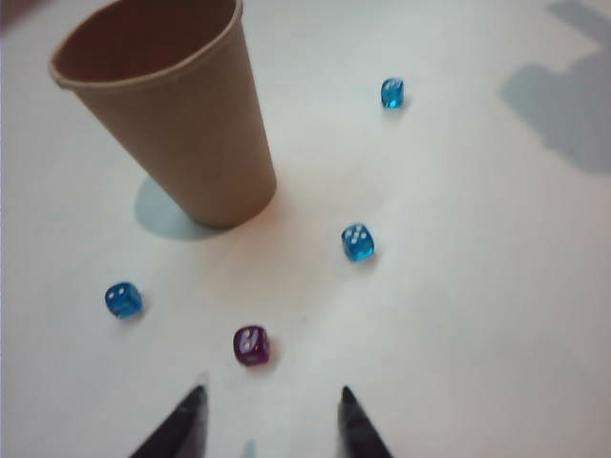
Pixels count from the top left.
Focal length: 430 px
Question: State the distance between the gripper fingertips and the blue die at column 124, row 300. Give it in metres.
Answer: 0.13m

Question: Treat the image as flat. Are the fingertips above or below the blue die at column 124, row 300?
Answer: below

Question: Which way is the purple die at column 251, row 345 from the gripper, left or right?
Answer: left

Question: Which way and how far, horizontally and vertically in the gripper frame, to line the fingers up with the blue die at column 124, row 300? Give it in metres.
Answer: 0.08m to the left / 0.04m down

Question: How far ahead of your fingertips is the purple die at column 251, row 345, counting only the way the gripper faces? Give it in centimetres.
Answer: 6cm

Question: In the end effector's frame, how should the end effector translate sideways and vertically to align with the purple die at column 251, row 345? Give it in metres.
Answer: 0.02m to the left / 0.04m down

